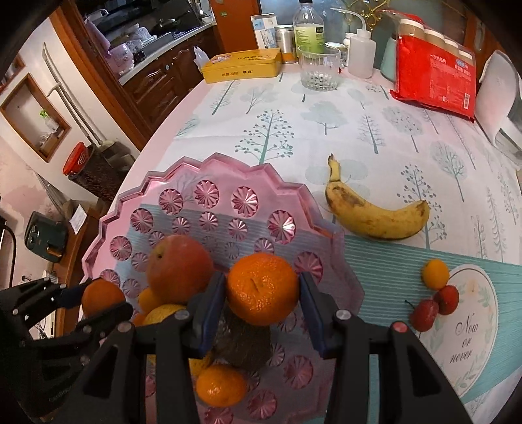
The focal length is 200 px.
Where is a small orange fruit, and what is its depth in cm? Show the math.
Location: (261, 283)
Opposite edges: (226, 289), (298, 289)
Size in pixels = 298 - 226 = 72 px
Physical size ~ 4.1 cm
Depth = focal length * physical size / size in pixels = 200 * 4.1 / 72 = 11.4 cm
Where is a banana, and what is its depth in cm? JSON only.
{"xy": [358, 215], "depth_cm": 18.1}
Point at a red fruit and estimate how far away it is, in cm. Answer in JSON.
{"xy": [417, 317], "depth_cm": 13.6}
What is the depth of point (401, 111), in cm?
27.5
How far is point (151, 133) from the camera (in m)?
0.981
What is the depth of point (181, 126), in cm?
33.0
